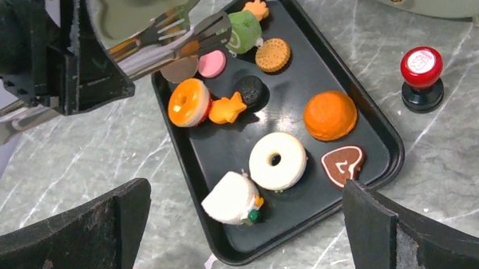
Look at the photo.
Looking down the gripper's axis, the fingertips are behind the orange cookie at (272, 57) by 12.0 in.
To grasp the orange cookie at (272, 57), the jaws have to slide right.
